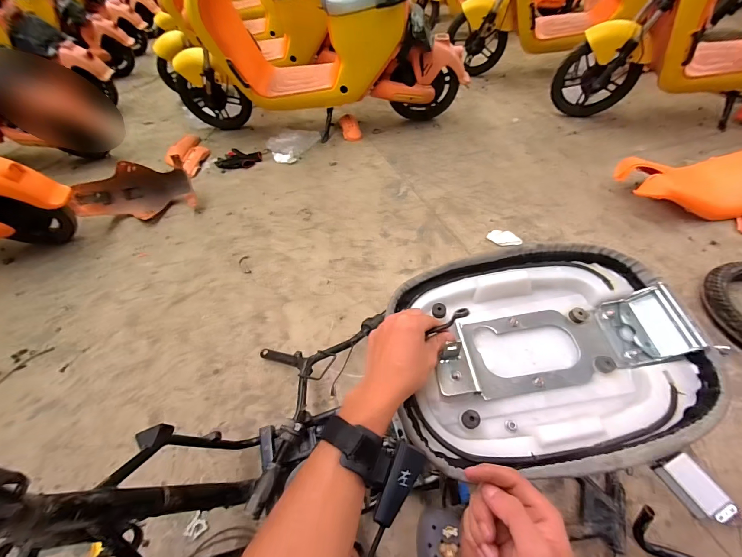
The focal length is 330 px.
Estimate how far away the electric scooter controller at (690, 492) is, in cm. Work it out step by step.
Opposite edges: (667, 459), (727, 524)
Real size ≈ 18.3 cm
Apparent size = √((727 - 667)² + (524 - 459)²) = 88 px
Distance = focal length × real size / apparent size = 330 × 18.3 / 88 = 68.6 cm
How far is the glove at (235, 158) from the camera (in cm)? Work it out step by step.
Opposite edges: (214, 162), (262, 157)
Real size ≈ 24.9 cm
Apparent size = √((262 - 214)² + (162 - 157)²) = 48 px
Distance = focal length × real size / apparent size = 330 × 24.9 / 48 = 171.2 cm
